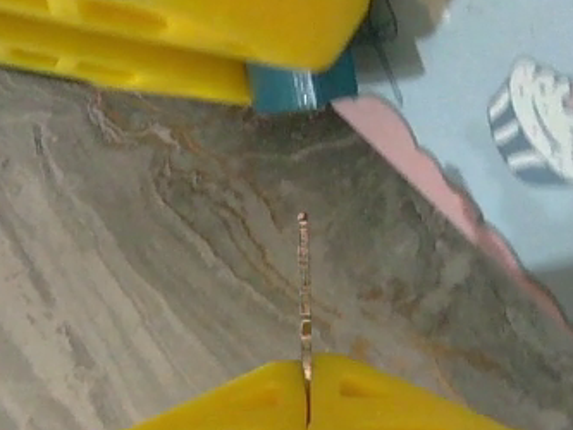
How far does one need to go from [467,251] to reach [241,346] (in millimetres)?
55

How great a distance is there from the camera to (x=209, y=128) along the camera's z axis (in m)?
0.18

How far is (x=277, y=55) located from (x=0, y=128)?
130mm

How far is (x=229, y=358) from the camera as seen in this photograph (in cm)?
15.3

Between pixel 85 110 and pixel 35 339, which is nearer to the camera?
pixel 35 339

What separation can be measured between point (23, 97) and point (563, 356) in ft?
0.53

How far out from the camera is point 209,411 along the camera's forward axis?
0.08 metres

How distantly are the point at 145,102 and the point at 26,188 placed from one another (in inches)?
1.55

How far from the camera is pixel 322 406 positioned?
79 mm

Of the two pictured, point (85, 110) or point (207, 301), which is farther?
point (85, 110)

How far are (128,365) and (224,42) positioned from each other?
95mm

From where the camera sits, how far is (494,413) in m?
0.14

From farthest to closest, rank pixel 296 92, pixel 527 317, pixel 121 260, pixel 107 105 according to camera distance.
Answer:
pixel 107 105 → pixel 121 260 → pixel 527 317 → pixel 296 92

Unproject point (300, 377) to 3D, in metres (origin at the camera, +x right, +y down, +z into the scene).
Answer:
(0.002, 0.020, 0.087)

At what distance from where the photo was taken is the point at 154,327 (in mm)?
159

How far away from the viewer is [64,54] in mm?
99

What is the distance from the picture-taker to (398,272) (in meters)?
0.15

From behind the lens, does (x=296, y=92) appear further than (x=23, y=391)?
No

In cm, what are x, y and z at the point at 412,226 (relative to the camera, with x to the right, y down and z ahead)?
(3.0, 0.2, 15.9)

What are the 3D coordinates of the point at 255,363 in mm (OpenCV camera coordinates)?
(-7, 32, 152)

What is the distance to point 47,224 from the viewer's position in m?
0.18

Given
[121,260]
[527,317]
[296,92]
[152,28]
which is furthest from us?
[121,260]

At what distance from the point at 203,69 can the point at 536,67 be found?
2.01 inches
